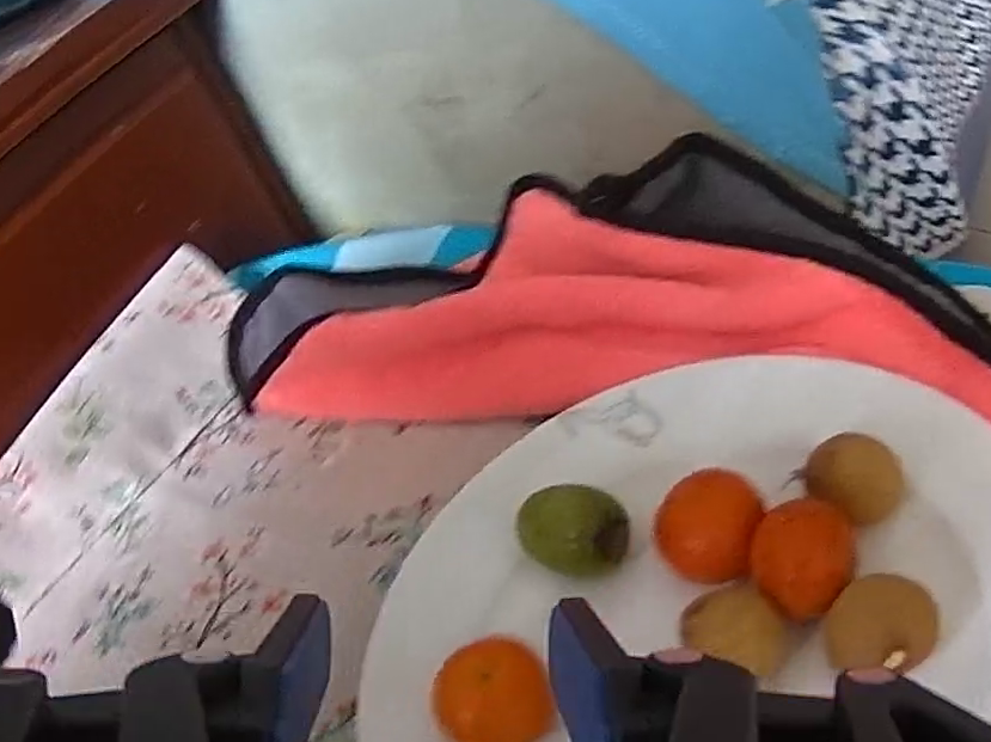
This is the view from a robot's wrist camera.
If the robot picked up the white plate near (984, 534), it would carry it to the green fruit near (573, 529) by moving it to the left in the frame.
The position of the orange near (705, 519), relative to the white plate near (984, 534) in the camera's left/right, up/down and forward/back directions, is 3 inches to the left, 0 inches up and 1 inch forward.
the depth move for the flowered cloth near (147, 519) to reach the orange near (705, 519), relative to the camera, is closer
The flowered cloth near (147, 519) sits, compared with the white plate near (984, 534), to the left in the photo.
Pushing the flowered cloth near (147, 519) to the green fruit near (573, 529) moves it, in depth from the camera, closer
